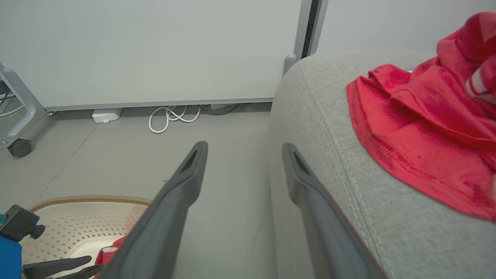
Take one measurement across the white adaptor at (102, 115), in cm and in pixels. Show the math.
Real size ~ 9.9 cm
Edge pixels: (92, 116), (119, 115)
Size in the image = sqrt((119 - 92)**2 + (116 - 115)**2) = 27 px
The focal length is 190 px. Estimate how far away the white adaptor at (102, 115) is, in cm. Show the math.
Distance = focal length * real size / size in the image = 190 * 9.9 / 27 = 69.7 cm
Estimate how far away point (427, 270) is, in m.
0.101
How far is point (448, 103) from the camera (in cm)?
14.9
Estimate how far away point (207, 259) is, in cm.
40.7
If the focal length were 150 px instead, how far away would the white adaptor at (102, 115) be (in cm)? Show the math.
Distance = focal length * real size / size in the image = 150 * 9.9 / 27 = 55.0 cm
